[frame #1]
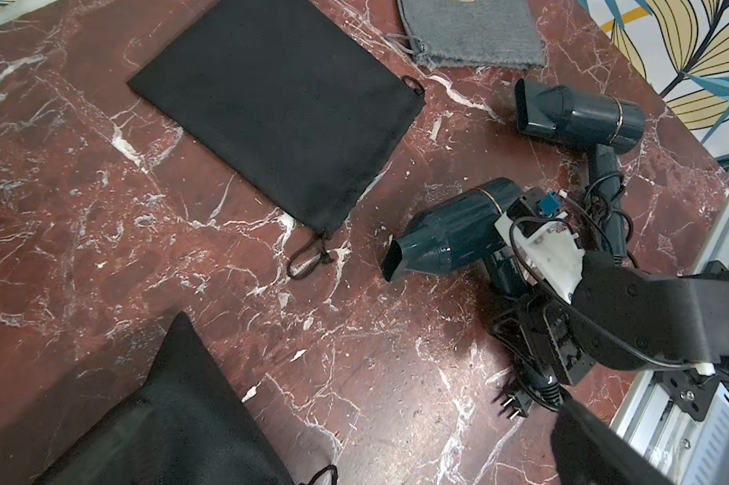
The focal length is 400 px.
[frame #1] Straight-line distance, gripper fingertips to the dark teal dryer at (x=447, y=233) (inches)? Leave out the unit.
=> 11.7
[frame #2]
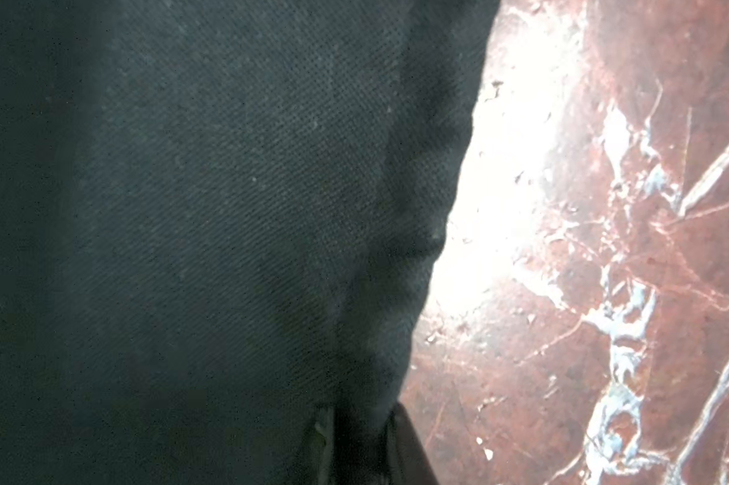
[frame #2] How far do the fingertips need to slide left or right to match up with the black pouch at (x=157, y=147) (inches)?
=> 1.8 left
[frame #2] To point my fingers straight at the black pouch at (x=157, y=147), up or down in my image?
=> up
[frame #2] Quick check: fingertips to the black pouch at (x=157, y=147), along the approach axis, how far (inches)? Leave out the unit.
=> 1.0
